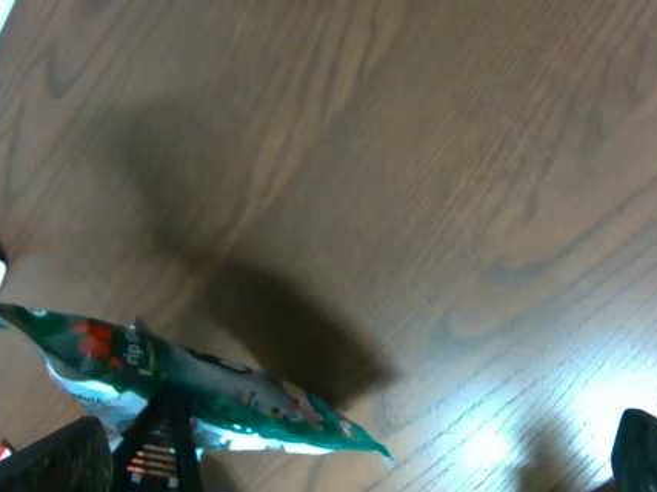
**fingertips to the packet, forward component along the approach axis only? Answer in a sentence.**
Looking down the gripper's axis, the fingertips are behind the packet by 6.7 inches.

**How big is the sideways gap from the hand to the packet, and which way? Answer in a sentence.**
Measured left/right from the fingertips, the packet sits 5.7 inches to the left.

